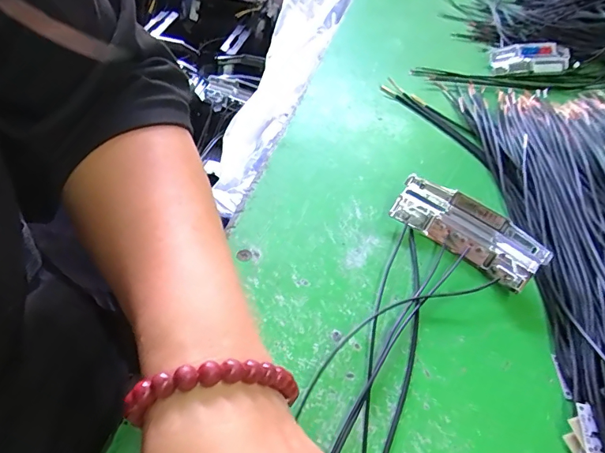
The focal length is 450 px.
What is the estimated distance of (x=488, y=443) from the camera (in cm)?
22.3

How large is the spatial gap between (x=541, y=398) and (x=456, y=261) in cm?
9.1

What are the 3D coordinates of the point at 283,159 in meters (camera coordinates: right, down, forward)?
(-0.014, -0.052, 0.349)

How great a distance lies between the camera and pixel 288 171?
0.340 metres

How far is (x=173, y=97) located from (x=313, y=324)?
153mm

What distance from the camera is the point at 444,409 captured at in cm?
23.2

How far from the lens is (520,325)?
26.9 cm

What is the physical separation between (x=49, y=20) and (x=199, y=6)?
2.380ft

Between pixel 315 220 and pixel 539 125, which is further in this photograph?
pixel 539 125

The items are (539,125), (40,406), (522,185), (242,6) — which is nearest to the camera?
(40,406)

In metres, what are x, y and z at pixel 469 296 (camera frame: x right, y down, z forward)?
(0.101, 0.042, 0.271)

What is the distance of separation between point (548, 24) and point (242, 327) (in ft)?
1.685

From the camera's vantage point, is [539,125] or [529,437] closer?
[529,437]

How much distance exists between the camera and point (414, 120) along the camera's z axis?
1.307ft

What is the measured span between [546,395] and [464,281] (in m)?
0.076

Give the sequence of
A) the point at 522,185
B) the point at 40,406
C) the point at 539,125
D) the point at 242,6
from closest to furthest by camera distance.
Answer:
the point at 40,406 → the point at 522,185 → the point at 539,125 → the point at 242,6

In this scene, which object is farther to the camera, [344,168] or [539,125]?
[539,125]

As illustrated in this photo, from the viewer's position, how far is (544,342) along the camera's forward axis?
26.4cm

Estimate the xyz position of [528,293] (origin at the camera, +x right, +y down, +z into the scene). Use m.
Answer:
(0.141, 0.042, 0.280)

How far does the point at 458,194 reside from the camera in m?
0.309

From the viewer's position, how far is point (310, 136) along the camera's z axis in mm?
368

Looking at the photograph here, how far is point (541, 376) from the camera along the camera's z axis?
0.250 metres

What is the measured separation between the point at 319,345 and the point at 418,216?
0.382 feet
